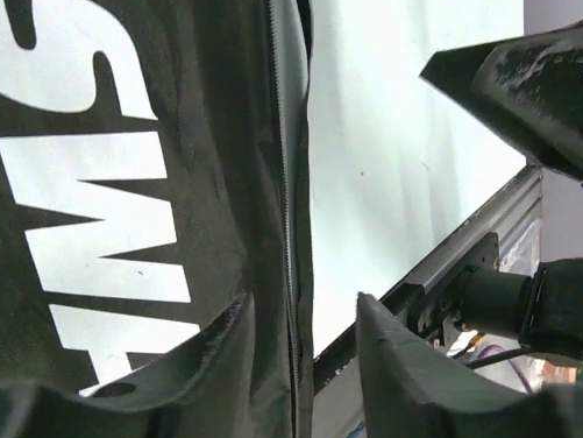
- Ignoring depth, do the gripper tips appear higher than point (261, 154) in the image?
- no
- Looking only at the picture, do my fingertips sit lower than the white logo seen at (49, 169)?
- yes
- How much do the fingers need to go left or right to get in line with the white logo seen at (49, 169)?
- 85 mm left
